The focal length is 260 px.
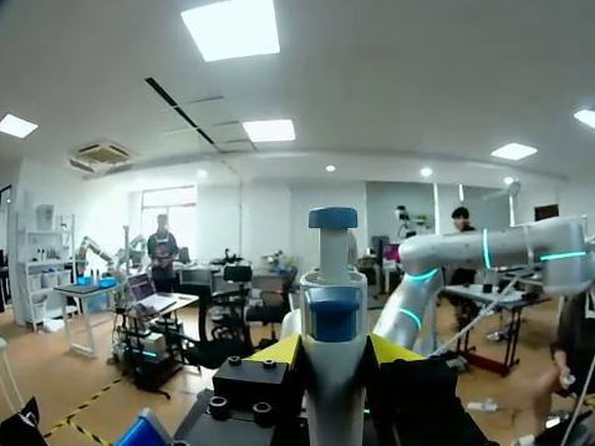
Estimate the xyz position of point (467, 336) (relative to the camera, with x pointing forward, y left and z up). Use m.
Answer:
(2.229, -1.804, -1.231)

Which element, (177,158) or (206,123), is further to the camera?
(177,158)

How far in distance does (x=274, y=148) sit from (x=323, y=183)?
185.3cm

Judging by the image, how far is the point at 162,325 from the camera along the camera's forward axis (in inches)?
100.48

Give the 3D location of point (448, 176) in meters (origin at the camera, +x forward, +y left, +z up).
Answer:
(4.698, -3.038, 0.997)

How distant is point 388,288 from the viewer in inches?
192.96

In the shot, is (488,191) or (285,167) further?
(488,191)

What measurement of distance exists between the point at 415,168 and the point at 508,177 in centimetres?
231.9

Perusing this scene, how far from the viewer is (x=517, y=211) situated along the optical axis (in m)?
4.804

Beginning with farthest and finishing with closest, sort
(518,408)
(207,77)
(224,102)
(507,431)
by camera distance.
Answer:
(224,102) > (207,77) > (518,408) > (507,431)

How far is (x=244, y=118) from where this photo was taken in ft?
9.354

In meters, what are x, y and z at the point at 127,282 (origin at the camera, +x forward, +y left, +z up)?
(1.845, 1.441, -0.461)

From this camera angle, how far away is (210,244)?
17.542 feet

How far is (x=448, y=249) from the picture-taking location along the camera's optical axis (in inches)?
22.67

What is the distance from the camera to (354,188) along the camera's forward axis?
5.472 meters

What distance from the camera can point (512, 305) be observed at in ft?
4.788

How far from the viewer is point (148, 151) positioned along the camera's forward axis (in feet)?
11.522

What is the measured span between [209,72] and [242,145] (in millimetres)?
1797

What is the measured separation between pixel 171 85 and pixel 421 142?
10.827 feet

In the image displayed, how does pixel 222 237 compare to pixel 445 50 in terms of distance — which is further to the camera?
pixel 222 237

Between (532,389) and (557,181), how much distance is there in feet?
17.769

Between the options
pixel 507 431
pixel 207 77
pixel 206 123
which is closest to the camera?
pixel 507 431

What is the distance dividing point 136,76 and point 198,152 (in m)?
2.201
